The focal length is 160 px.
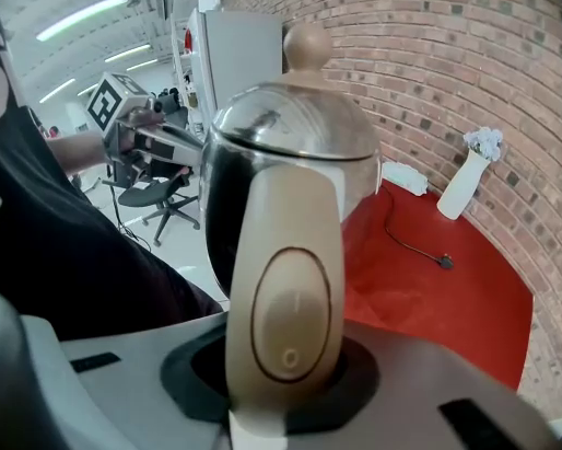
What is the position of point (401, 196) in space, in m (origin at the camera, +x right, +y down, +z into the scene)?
(0.433, -0.102, 0.519)

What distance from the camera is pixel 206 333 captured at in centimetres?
6.3

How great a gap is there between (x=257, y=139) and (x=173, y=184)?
50.91 inches

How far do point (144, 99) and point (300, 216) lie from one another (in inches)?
10.75

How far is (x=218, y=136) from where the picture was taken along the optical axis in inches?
3.46

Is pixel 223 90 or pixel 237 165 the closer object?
pixel 237 165

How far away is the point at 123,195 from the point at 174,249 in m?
0.621

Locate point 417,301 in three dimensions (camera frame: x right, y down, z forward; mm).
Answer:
(292, 161, 279)

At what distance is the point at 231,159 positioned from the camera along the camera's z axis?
8.5 cm

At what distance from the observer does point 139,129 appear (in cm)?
15.2

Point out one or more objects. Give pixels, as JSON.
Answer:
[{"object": "kettle", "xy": [291, 170]}]

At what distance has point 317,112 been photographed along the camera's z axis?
80 mm

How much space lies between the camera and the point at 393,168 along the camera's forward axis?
56.7 centimetres

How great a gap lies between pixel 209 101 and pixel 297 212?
1.193 meters

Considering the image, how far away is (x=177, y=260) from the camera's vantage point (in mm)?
1151

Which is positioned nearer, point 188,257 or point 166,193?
point 166,193

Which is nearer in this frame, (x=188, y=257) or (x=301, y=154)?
(x=301, y=154)

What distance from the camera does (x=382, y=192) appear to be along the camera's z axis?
0.530m
